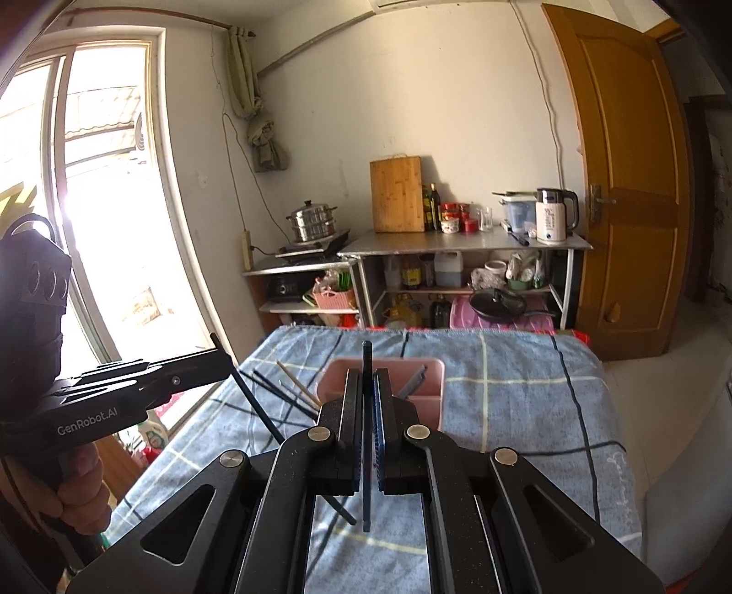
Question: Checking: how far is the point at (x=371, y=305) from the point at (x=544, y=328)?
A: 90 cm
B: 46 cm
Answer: A: 90 cm

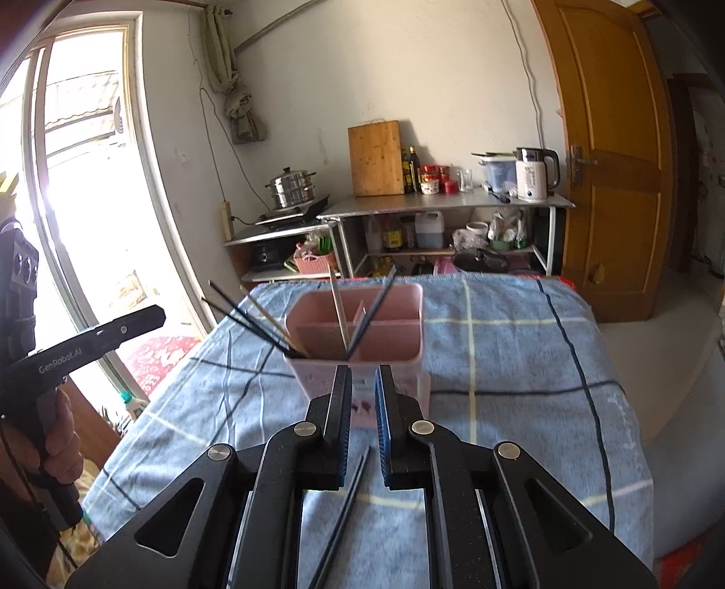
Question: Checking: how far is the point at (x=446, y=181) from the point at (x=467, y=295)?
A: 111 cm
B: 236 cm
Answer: A: 111 cm

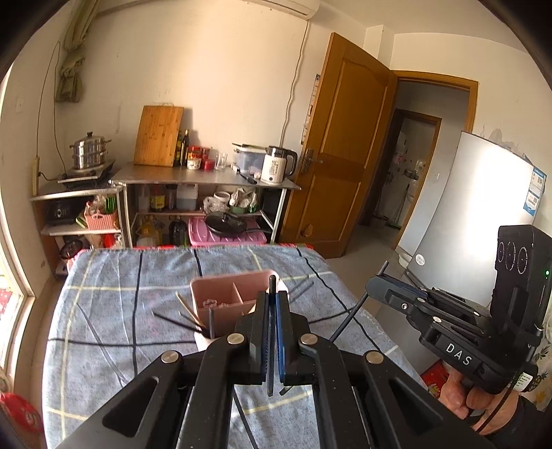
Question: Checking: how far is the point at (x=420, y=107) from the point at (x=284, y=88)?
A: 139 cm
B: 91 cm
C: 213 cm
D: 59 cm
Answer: C: 213 cm

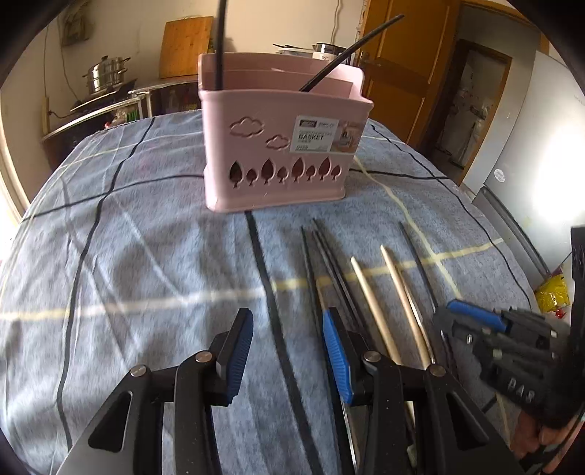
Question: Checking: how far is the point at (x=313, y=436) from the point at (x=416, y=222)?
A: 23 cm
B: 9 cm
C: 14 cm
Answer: A: 23 cm

